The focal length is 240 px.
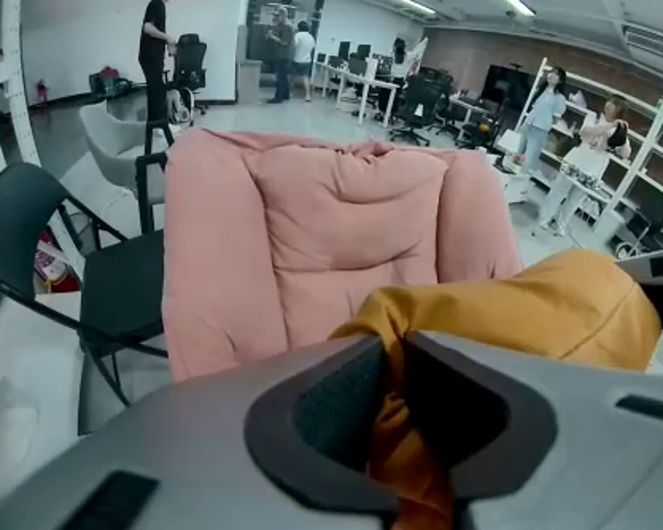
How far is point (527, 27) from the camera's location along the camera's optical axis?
2.01 metres

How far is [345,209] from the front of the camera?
0.40 m

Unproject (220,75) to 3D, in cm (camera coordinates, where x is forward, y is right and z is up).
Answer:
(303.8, -192.8, 281.1)

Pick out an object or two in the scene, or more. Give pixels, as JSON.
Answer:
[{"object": "orange cloth", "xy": [558, 309]}]

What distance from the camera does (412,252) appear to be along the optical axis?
485 millimetres

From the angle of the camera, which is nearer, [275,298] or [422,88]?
[275,298]

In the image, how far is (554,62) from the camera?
77.08 inches

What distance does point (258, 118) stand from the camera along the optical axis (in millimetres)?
3127

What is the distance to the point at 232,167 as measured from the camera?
1.100 ft

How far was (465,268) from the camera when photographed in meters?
0.47

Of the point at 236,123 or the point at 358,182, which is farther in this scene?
the point at 236,123

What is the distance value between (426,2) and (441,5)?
1.358ft

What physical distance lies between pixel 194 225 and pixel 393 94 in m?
4.06

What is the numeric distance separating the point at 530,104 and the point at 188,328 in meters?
4.68

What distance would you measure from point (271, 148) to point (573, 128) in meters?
4.43

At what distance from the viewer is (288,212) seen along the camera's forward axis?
1.244ft

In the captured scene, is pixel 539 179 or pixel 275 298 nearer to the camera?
pixel 275 298

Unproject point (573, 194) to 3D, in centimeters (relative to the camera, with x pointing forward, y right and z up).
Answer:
(155.1, 237.6, 61.0)
